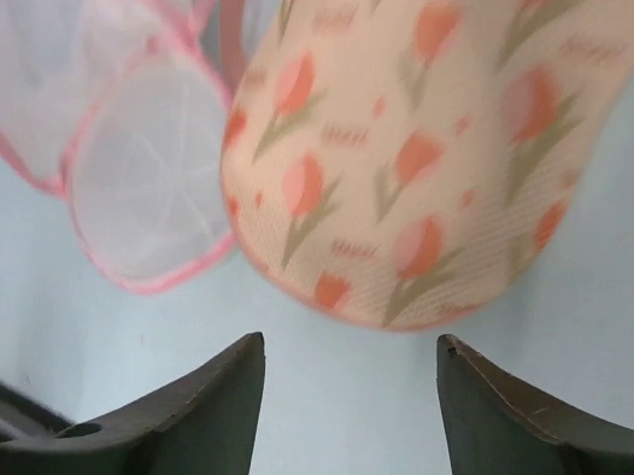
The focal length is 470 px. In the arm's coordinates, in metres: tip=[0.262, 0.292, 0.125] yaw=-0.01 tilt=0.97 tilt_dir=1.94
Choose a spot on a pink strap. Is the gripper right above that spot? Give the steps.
Pink strap: at (230, 30)
Going straight down, the gripper lands at: (427, 327)
Offset right in the picture ≈ -0.142 m
Offset up in the picture ≈ 0.184 m
Picture right, in the arm's axes = (cos(yaw), sin(yaw)) = (cos(-0.01), sin(-0.01)) = (1.000, -0.010)
Picture up, in the arm's axes = (-sin(yaw), cos(yaw)) = (0.010, 1.000)
Move = offset right × picture right + offset up × picture up = -0.142 × (1.000, -0.010) + 0.184 × (0.010, 1.000) = (-0.140, 0.185) m
Goal = tip + move = (0.262, 0.292) + (-0.140, 0.185) = (0.122, 0.477) m
Distance to move = √((-0.140)² + 0.185²) = 0.232 m
Lined up (within 0.02 m)? 0.232 ≥ 0.02, so no
